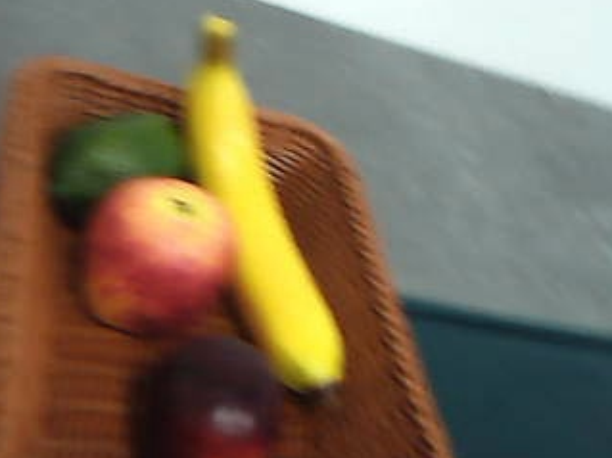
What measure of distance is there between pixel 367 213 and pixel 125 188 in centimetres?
14.3

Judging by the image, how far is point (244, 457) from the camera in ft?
1.08

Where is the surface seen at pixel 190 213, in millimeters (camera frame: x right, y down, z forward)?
(-51, -7, 384)

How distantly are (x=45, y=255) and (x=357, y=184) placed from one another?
0.18 m

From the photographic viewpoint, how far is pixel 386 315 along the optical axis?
41.9 centimetres

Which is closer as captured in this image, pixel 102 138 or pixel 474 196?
pixel 102 138

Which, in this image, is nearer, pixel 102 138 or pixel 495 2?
pixel 102 138

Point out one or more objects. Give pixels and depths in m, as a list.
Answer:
- red-orange apple [152,250]: 0.369 m
- banana [258,215]: 0.441 m
- plum [210,412]: 0.327 m

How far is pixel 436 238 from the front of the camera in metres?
0.61

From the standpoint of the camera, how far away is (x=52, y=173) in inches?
16.56

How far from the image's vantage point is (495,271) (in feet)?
2.01

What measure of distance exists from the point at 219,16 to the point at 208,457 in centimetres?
46.7

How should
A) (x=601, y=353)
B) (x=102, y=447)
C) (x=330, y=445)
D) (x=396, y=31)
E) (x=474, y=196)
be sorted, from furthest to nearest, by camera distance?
(x=396, y=31)
(x=474, y=196)
(x=601, y=353)
(x=330, y=445)
(x=102, y=447)

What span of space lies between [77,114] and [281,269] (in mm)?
140

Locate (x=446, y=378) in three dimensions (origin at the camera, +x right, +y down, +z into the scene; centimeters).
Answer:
(8.0, 8.6, 49.8)

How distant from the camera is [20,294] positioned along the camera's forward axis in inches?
13.27

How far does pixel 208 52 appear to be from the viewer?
440 millimetres

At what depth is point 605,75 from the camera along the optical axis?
909 mm
